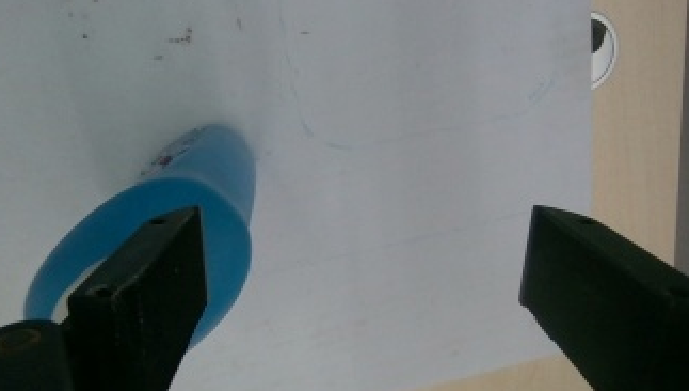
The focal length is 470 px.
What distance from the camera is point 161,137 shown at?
0.917 ft

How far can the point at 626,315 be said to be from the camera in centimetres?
7.6

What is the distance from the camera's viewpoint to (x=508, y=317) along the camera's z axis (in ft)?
1.178

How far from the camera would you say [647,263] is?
7.8 cm

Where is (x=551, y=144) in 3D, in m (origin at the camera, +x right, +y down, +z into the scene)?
(0.144, -0.036, 0.332)

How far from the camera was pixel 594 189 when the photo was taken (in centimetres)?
36.3

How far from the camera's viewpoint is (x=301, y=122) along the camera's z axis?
0.295 meters

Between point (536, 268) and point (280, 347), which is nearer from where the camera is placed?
point (536, 268)

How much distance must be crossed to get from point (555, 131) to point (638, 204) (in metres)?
0.109

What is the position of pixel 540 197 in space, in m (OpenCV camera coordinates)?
(0.141, 0.002, 0.341)

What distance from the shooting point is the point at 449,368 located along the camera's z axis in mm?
359

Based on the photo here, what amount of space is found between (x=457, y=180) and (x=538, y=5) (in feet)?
0.403

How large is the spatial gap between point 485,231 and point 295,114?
0.160 m

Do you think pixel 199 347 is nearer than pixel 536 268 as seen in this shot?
No

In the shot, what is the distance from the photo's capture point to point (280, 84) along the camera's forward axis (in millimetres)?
287

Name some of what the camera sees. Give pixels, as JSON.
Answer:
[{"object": "bottle", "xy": [216, 180]}]

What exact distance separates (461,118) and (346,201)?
95 mm

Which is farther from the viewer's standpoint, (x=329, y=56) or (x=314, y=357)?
(x=314, y=357)
